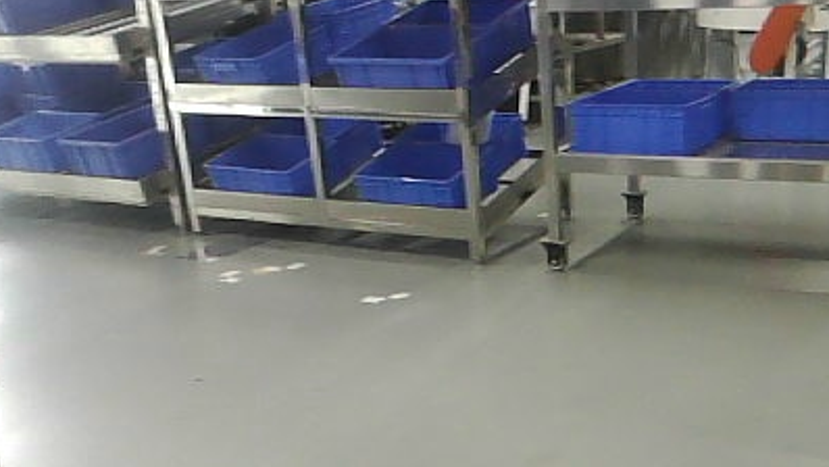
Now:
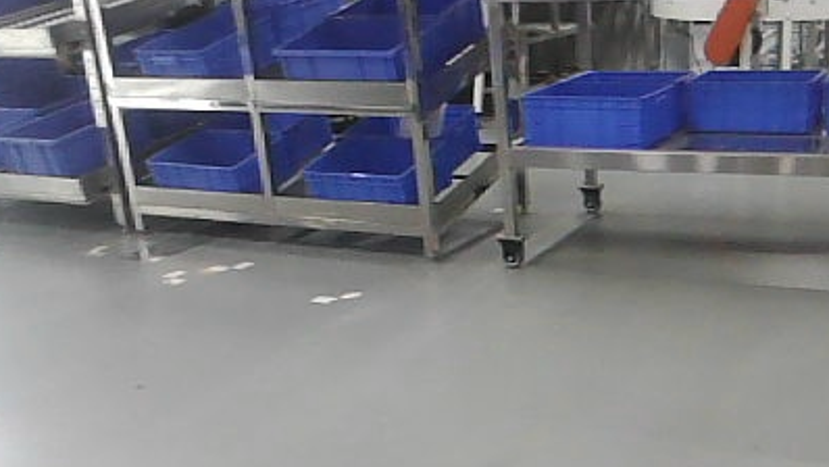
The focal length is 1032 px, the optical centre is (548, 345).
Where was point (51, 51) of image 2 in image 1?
[114, 57]
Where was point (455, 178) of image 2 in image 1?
[501, 183]
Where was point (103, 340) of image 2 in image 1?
[161, 335]
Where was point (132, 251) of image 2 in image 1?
[189, 251]
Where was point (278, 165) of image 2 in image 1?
[330, 169]
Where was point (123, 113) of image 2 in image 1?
[183, 118]
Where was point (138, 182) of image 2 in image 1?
[196, 184]
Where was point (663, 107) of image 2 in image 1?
[707, 115]
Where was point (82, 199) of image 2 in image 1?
[142, 200]
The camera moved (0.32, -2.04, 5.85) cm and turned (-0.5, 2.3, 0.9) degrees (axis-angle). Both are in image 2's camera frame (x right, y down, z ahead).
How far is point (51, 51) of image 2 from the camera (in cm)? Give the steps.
Same point in image 1: (114, 57)
Lens distortion: small
Corrected for the turn = (114, 57) rotated by (0.5, -2.3, -0.9) degrees = (59, 49)
Parallax in x = 59 - 51 = 8 px, too small to triangulate
Depth ≈ 344.5 cm
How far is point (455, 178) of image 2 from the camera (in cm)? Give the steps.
Same point in image 1: (501, 183)
Lens distortion: small
Corrected for the turn = (501, 183) rotated by (0.5, -2.3, -0.9) degrees = (457, 174)
Parallax in y = 174 - 178 = -4 px, too small to triangulate
Depth ≈ 341.4 cm
